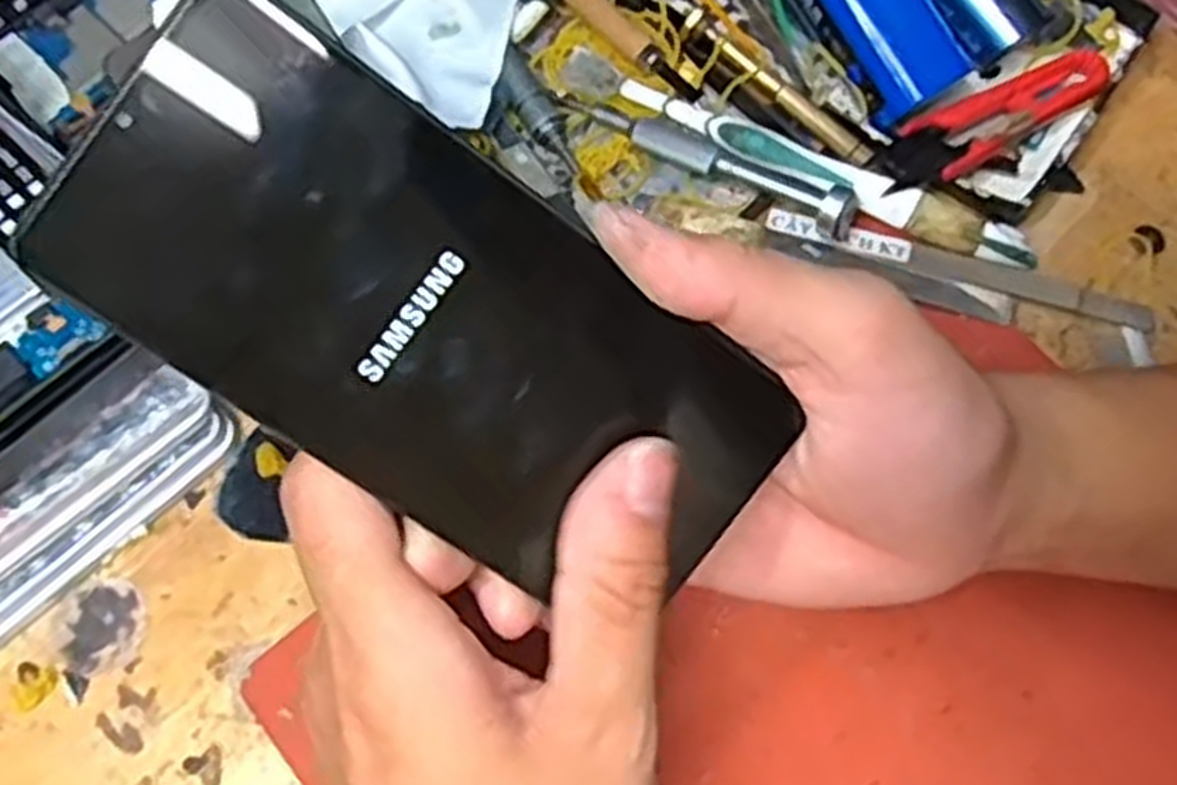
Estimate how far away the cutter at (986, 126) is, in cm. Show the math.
Opposite edges: (887, 170), (1112, 72)
Real size across the line of sight: about 8.6 cm
Apparent size = sqrt((1112 - 887)^2 + (170 - 72)^2) = 245 px
Focal length: about 1130 px
Depth = focal length * real size / apparent size = 1130 * 8.6 / 245 = 39.7 cm
